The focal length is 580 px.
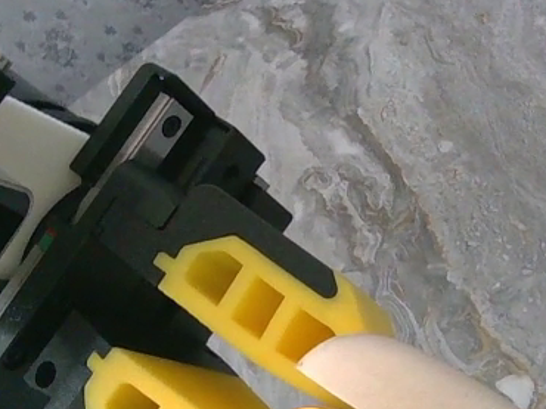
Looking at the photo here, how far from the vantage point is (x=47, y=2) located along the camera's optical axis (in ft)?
2.11

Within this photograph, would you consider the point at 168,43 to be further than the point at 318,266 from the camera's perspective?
Yes

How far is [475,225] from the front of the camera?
36.5cm

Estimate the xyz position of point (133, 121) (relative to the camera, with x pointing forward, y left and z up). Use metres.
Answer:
(0.147, 0.035, 0.020)

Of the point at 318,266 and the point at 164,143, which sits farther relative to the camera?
the point at 164,143

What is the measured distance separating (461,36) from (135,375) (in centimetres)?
42.0

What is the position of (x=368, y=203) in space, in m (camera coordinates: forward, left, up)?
(0.411, -0.068, 0.001)

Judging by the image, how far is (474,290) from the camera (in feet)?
1.12

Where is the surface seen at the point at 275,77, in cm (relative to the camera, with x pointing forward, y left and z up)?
(53.4, -0.2, 11.4)

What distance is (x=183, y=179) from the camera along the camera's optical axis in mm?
158

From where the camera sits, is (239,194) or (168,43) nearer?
(239,194)

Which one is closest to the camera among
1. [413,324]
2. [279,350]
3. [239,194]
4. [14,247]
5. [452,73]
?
[279,350]

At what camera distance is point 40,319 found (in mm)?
135

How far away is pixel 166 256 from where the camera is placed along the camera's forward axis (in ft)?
0.41

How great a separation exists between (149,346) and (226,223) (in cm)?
4.0

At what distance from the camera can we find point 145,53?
0.65 m

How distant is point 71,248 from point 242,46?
478mm

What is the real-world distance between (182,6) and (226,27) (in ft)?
0.40

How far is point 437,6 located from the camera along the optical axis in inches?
19.41

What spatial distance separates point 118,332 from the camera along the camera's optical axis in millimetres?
136

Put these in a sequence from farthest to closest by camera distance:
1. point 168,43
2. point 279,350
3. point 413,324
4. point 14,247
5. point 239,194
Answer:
point 168,43 > point 413,324 > point 239,194 > point 14,247 > point 279,350

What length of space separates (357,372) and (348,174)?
0.35 meters

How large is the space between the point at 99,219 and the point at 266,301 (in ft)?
0.14
